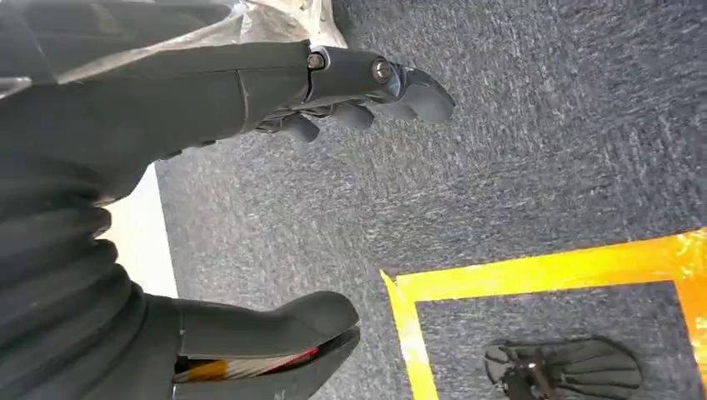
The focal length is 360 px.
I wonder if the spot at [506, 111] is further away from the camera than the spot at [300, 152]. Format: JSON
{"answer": false}

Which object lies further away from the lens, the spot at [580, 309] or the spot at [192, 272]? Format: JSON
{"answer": "spot at [192, 272]"}

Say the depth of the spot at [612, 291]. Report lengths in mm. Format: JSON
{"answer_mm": 566}

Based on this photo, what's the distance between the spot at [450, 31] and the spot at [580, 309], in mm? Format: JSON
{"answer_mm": 551}

